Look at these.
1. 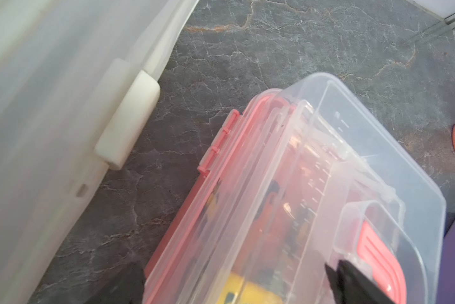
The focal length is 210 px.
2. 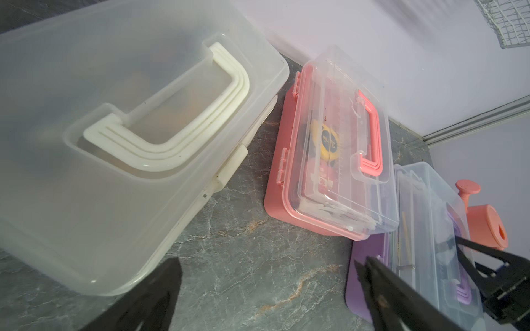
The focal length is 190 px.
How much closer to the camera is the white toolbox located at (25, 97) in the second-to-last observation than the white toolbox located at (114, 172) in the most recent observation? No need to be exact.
49 mm.

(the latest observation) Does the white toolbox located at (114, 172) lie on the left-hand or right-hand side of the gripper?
Left.

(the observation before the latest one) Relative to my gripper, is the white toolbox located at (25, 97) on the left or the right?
Left.

